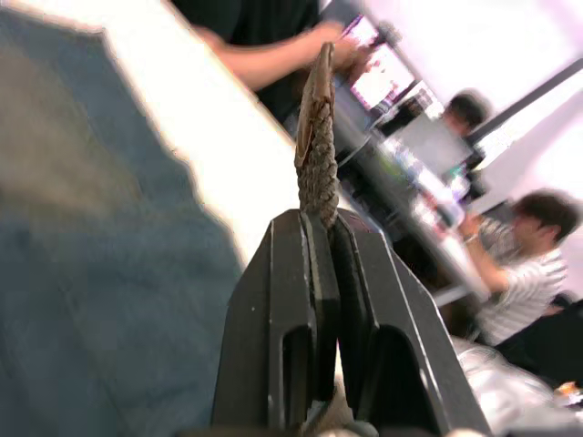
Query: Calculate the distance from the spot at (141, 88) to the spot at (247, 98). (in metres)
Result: Approximately 0.255 metres.
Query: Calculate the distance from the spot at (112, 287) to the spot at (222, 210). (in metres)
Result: Approximately 0.175 metres.
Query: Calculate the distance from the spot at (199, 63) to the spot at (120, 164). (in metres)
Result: Approximately 0.335 metres.
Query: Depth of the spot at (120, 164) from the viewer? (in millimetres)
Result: Approximately 330 millimetres.
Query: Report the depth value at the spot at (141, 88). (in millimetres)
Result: Approximately 426 millimetres.
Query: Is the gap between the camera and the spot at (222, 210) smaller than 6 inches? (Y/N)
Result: N.
